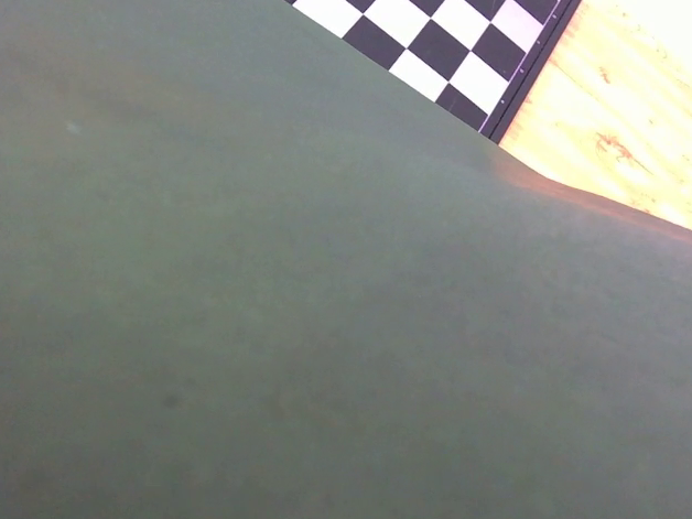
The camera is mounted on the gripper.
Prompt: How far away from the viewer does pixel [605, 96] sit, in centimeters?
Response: Approximately 37.9 cm.

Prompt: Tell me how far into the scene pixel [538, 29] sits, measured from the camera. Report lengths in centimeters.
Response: Approximately 35.4 cm.

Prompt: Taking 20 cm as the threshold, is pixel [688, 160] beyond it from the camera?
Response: Yes.

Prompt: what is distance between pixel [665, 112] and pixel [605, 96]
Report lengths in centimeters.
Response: Approximately 6.8 cm.

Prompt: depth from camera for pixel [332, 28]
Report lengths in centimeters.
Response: Approximately 29.7 cm.

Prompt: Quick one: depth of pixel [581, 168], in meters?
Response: Approximately 0.349 m.

